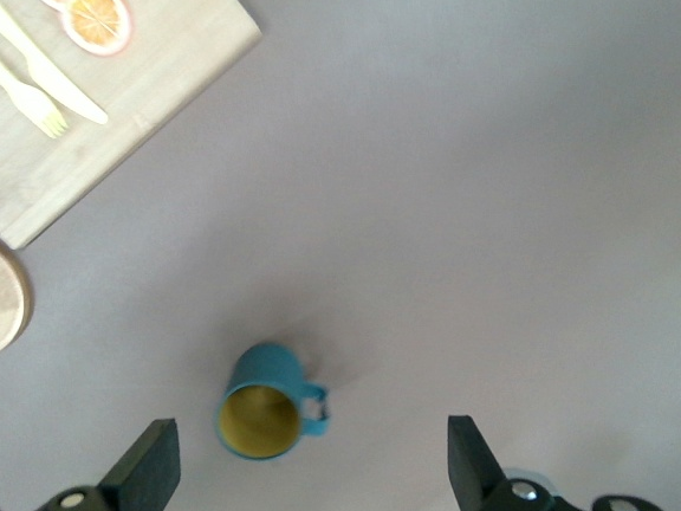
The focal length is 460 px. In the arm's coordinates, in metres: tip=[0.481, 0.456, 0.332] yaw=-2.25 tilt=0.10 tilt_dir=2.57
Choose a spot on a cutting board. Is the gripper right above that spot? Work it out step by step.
Cutting board: at (24, 178)
Going straight down, the gripper lands at: (326, 247)
Gap right in the picture ≈ -0.289 m
Gap up in the picture ≈ 0.080 m
Picture right, in the arm's axes = (cos(yaw), sin(yaw)) = (cos(-2.25), sin(-2.25)) = (-0.628, -0.778)
Picture up, in the arm's axes = (-sin(yaw), cos(yaw)) = (0.778, -0.628)
Move = gap right × picture right + gap up × picture up = -0.289 × (-0.628, -0.778) + 0.080 × (0.778, -0.628) = (0.244, 0.175) m
Goal = tip + move = (0.481, 0.456) + (0.244, 0.175) = (0.725, 0.631) m
Distance to move = √(0.244² + 0.175²) = 0.300 m
Lined up (within 0.02 m)? 0.300 ≥ 0.02, so no
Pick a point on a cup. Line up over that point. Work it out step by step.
Cup: at (260, 420)
Going straight down, the gripper lands at: (326, 247)
Gap right in the picture ≈ -0.073 m
Gap up in the picture ≈ -0.179 m
Picture right, in the arm's axes = (cos(yaw), sin(yaw)) = (cos(-2.25), sin(-2.25)) = (-0.628, -0.778)
Picture up, in the arm's axes = (-sin(yaw), cos(yaw)) = (0.778, -0.628)
Move = gap right × picture right + gap up × picture up = -0.073 × (-0.628, -0.778) + (-0.179) × (0.778, -0.628) = (-0.093, 0.169) m
Goal = tip + move = (0.481, 0.456) + (-0.093, 0.169) = (0.388, 0.625) m
Distance to move = √((-0.093)² + 0.169²) = 0.193 m
Lined up before the move (within 0.02 m)? 0.193 ≥ 0.02, so no
